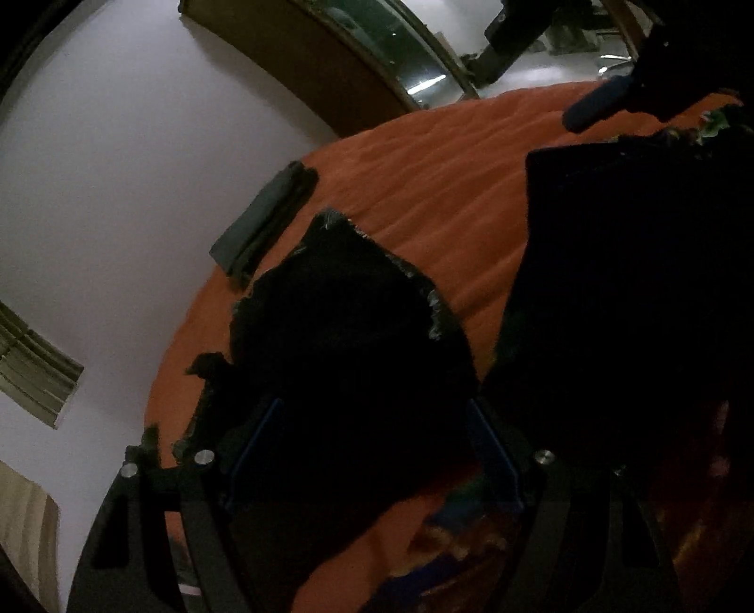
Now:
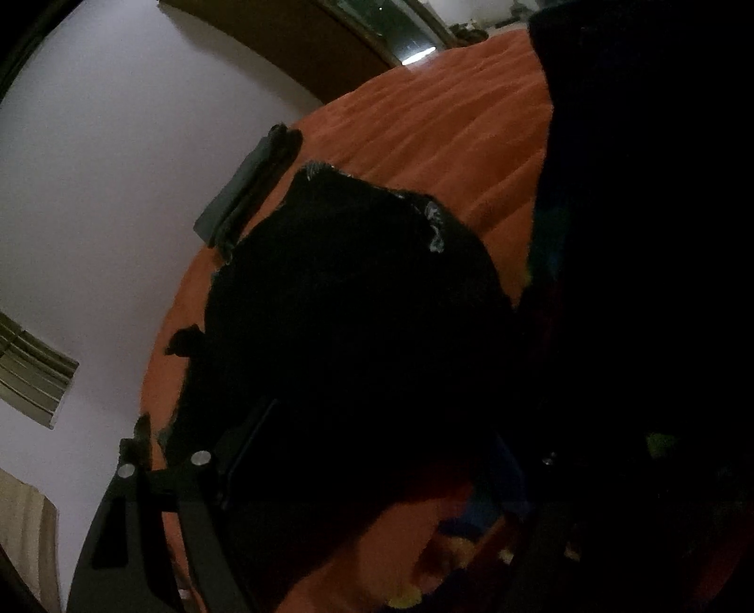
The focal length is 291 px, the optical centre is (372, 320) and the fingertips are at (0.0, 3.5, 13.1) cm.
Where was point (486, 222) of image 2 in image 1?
[472, 309]
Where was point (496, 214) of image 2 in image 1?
[481, 303]
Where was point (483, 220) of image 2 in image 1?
[470, 307]
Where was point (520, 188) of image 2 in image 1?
[501, 283]
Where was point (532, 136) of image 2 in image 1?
[521, 225]
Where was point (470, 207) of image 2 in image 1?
[464, 289]
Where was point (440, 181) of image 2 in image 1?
[442, 260]
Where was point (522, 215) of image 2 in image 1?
[498, 308]
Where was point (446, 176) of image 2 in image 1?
[447, 255]
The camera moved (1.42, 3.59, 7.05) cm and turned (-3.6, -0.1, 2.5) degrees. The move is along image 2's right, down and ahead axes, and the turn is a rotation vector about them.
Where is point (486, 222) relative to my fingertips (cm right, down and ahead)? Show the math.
In image 1: (472, 309)
Lens distortion: too large to triangulate
Depth ≈ 18.8 cm
Right of the camera ≈ 8.1 cm
Down from the camera ≈ -6.9 cm
Offset = (right, down, depth) − fingertips = (8.1, -6.9, 18.8) − (0.0, 3.5, 13.1) = (8.1, -10.4, 5.7) cm
Between the fingers? no
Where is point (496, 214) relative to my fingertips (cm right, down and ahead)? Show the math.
In image 1: (481, 303)
Lens distortion: too large to triangulate
Depth ≈ 18.4 cm
Right of the camera ≈ 8.9 cm
Down from the camera ≈ -7.5 cm
Offset = (right, down, depth) − fingertips = (8.9, -7.5, 18.4) − (0.0, 3.5, 13.1) = (8.9, -11.0, 5.3) cm
Between the fingers? no
